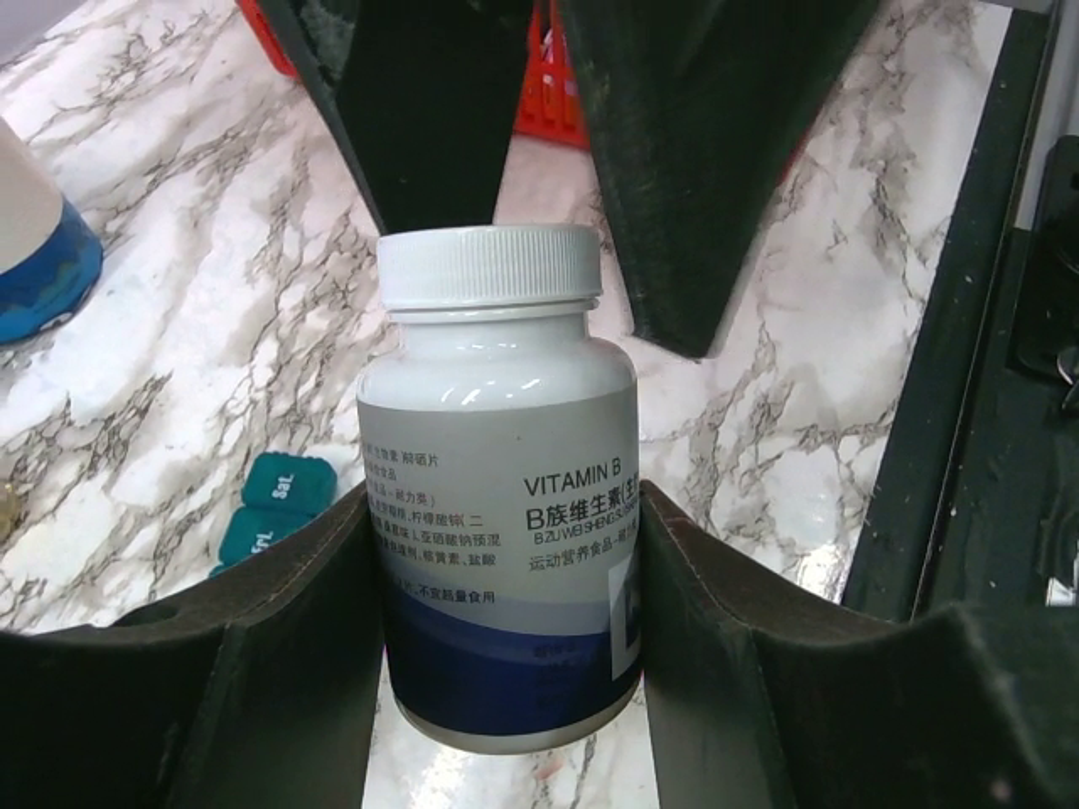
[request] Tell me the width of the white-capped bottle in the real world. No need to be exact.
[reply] 46 mm
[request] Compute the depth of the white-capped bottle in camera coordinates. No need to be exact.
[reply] 96 mm
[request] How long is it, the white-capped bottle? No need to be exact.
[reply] 85 mm
